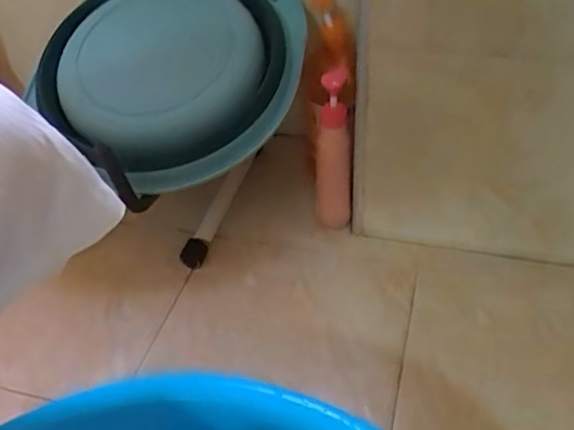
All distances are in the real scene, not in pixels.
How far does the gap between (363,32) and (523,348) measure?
1.313 ft

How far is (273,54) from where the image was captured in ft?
2.641

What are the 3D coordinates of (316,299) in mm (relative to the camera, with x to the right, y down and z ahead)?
(38, 108, 753)

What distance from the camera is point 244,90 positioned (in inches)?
28.34

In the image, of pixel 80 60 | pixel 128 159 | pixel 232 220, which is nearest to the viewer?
pixel 128 159

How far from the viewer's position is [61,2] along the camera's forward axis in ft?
3.318

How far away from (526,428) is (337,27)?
21.53 inches

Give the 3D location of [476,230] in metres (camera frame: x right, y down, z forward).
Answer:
(0.254, 0.021, 0.786)

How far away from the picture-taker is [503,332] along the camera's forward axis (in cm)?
68.6

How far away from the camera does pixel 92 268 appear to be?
845 mm

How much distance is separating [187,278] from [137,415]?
34.3 centimetres

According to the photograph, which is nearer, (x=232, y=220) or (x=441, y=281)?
(x=441, y=281)

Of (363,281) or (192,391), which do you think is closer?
(192,391)

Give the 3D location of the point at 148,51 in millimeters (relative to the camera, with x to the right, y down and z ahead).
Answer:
(-182, -215, 770)

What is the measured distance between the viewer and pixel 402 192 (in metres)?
0.771

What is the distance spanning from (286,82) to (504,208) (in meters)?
0.324

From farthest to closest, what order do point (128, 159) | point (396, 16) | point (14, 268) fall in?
point (128, 159), point (396, 16), point (14, 268)

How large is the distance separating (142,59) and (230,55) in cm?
12.1

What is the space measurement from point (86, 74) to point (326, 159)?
1.096 ft

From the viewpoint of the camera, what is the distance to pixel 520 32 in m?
0.622

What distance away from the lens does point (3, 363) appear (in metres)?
0.683

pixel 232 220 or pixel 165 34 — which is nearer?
pixel 165 34

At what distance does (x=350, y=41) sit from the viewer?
2.610 ft
